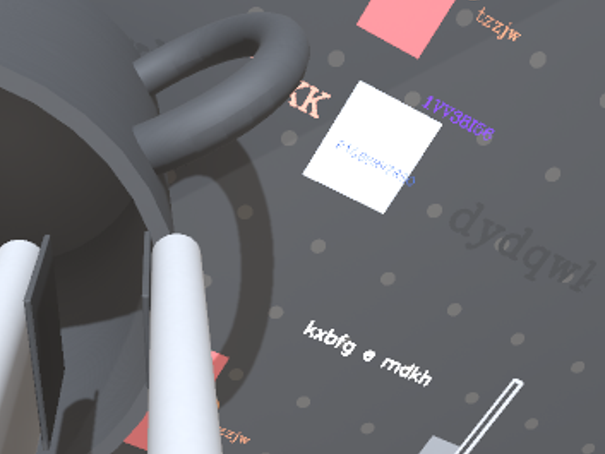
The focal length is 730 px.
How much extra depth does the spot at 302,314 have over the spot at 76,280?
about 2.0 inches
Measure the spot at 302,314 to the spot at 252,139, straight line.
about 2.5 inches
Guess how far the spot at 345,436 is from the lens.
about 10.6 inches
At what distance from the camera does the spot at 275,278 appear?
about 9.3 inches
